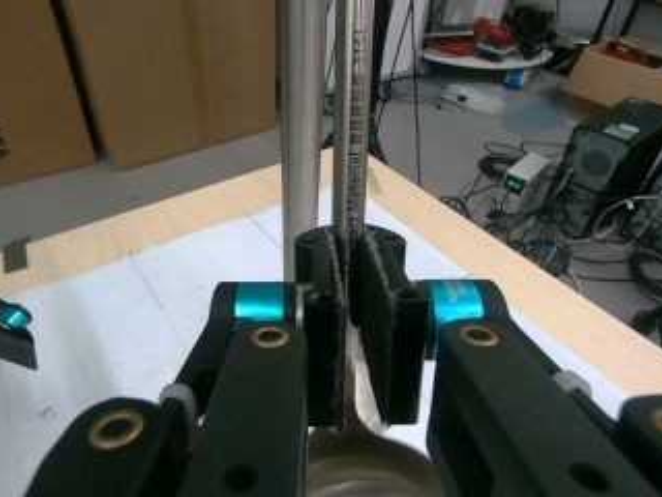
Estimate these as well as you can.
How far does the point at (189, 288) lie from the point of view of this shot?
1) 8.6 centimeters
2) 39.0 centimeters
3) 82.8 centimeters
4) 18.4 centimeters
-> 2
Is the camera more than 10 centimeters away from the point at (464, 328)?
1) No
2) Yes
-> 1
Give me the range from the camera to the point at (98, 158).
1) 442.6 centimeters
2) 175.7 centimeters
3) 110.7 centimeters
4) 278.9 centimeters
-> 2
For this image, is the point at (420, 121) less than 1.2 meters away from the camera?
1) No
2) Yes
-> 1
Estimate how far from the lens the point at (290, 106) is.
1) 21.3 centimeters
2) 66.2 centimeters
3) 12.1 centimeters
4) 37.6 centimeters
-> 1
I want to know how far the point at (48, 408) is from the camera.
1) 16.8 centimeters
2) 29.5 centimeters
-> 2
